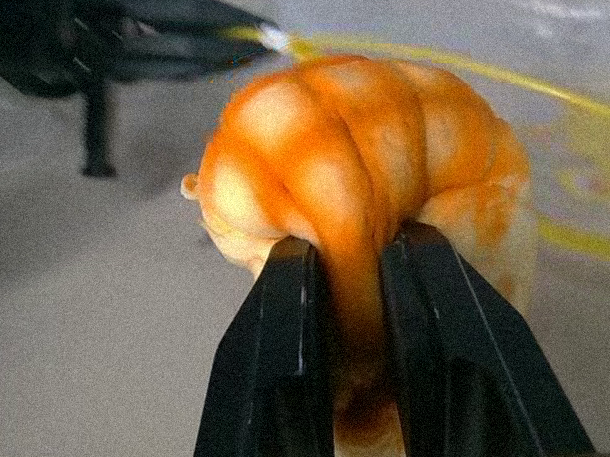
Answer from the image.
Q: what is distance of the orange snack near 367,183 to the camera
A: roughly 7.9 cm
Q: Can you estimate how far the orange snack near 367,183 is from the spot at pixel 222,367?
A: roughly 3.6 cm
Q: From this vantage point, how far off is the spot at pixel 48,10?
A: roughly 15.8 cm
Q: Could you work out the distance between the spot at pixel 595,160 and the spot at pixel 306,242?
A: roughly 15.3 cm
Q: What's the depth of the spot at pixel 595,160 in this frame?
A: roughly 18.2 cm
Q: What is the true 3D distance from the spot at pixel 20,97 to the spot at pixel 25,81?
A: roughly 1.3 cm
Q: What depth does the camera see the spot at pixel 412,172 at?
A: roughly 8.5 cm
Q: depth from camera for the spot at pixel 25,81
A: roughly 17.3 cm
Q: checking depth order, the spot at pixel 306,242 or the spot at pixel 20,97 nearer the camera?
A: the spot at pixel 306,242
